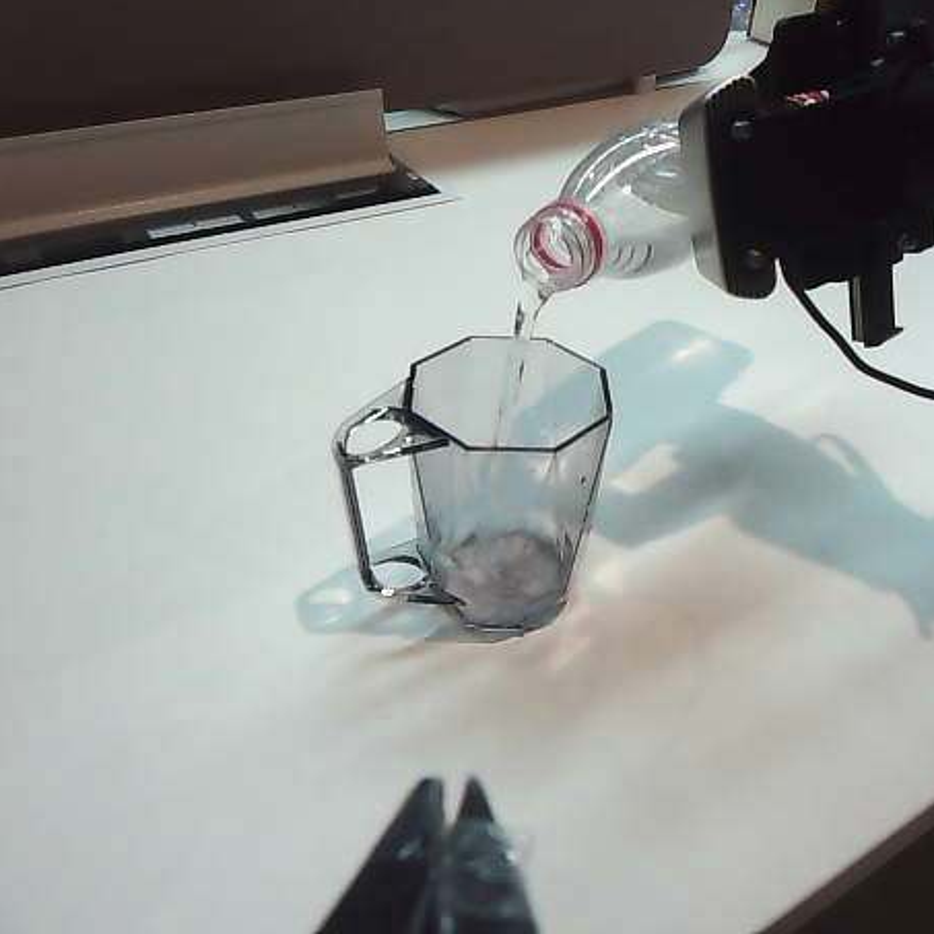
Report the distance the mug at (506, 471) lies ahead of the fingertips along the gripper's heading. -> 22.3 cm
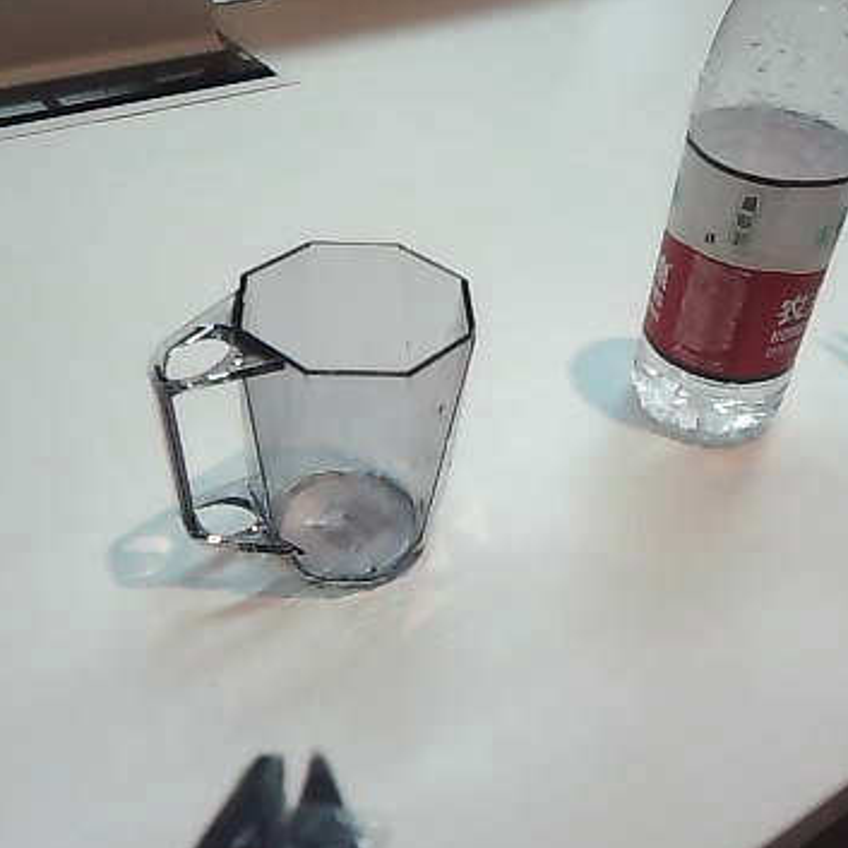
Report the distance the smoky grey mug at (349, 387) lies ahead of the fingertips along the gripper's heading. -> 22.2 cm
